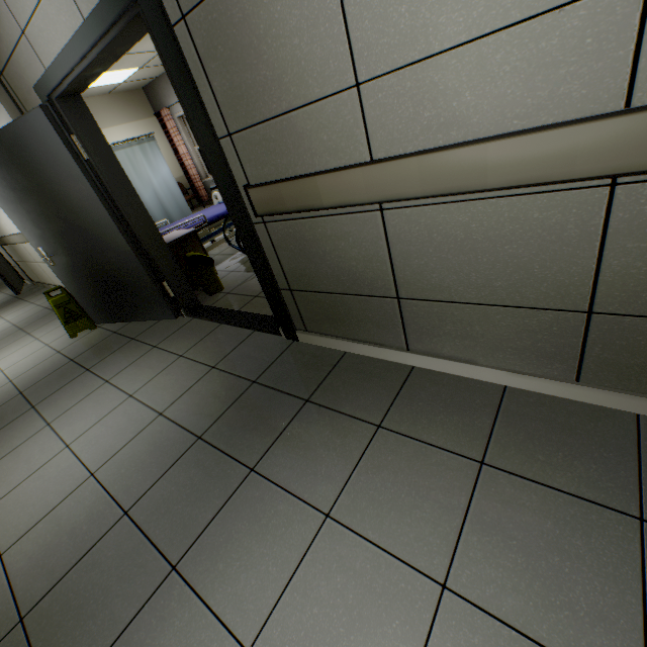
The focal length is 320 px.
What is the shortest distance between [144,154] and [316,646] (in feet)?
21.1

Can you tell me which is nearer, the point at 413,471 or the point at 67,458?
the point at 413,471

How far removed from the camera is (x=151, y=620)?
1272mm

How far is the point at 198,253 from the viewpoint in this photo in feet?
12.4

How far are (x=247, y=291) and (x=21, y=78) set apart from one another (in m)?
2.48

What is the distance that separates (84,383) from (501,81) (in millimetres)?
3668

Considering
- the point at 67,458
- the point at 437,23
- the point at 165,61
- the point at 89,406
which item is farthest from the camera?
the point at 89,406

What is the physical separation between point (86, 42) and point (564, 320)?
297 centimetres

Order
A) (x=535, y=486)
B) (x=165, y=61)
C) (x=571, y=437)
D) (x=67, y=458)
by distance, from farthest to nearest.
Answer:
1. (x=67, y=458)
2. (x=165, y=61)
3. (x=571, y=437)
4. (x=535, y=486)

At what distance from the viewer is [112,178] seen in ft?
9.37

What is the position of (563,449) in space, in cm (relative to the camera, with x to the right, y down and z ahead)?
(100, 53, 135)

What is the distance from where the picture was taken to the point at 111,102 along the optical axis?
8.41 meters

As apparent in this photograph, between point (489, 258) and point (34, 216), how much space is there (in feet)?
13.7

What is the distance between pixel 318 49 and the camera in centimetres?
125

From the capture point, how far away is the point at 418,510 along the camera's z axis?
52.1 inches

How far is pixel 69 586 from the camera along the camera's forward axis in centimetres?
148

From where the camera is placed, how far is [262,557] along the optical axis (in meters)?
1.34

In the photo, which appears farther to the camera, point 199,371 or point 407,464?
point 199,371

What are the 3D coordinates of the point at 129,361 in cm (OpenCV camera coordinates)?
(-186, 36, 311)

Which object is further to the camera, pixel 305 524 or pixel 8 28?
pixel 8 28

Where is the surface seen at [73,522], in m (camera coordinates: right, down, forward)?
(-1.36, 1.08, 1.76)

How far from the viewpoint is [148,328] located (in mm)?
3646

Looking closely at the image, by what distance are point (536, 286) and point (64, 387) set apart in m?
3.82
